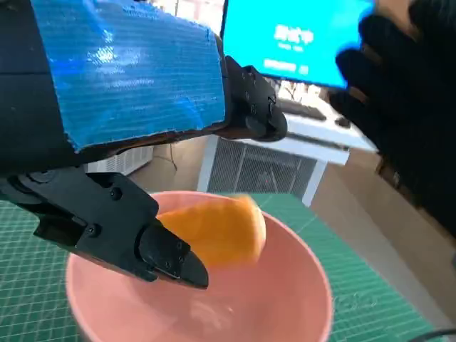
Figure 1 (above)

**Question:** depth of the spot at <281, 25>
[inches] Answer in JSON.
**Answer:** {"estimate_in": 43.0}

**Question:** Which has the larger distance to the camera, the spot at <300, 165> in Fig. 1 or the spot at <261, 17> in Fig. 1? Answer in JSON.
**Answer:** {"estimate": "spot at <300, 165> in Fig. 1"}

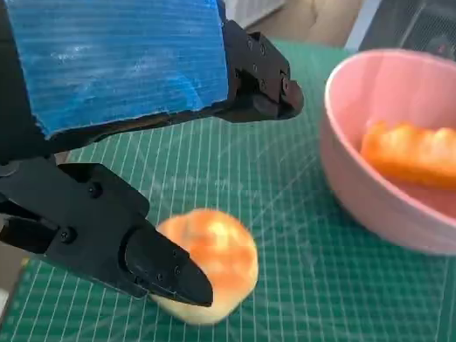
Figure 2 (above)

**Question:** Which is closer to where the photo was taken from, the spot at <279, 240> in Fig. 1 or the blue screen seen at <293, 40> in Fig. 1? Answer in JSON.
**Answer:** {"estimate": "spot at <279, 240> in Fig. 1"}

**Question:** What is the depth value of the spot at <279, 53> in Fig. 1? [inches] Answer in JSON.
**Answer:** {"estimate_in": 44.9}

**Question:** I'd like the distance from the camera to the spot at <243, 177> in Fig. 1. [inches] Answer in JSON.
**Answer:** {"estimate_in": 54.9}

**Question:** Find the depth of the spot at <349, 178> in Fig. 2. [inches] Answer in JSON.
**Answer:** {"estimate_in": 9.2}

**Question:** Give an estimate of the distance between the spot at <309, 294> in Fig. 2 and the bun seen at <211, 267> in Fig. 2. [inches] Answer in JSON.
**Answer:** {"estimate_in": 3.6}

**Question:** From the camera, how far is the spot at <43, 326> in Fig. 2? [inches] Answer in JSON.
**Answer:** {"estimate_in": 8.7}

